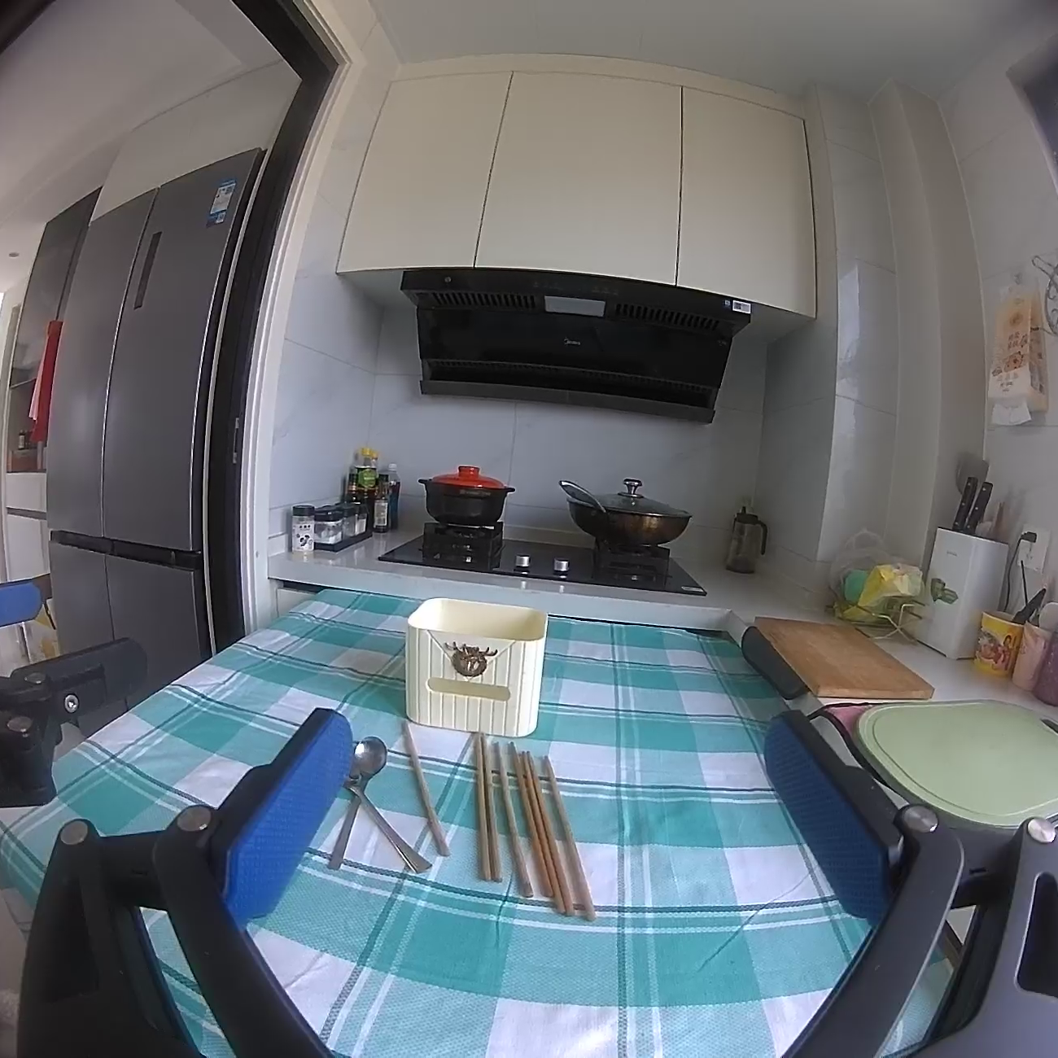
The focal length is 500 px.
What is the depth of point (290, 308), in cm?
90.6
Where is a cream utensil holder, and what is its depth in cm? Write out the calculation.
Pixel: (473, 655)
Edge pixels: (405, 659), (541, 674)
Size in pixels = sqrt((541 - 405)^2 + (674 - 659)^2) = 137 px
True size: about 15.7 cm
Distance = focal length * true size / size in pixels = 500 * 15.7 / 137 = 57.3 cm
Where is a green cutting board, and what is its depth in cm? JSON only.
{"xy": [947, 769], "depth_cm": 37.3}
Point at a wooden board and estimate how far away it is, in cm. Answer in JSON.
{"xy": [839, 662], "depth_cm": 66.8}
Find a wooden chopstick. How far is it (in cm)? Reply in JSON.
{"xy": [567, 835], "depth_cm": 40.2}
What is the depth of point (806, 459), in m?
1.150
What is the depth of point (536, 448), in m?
1.521
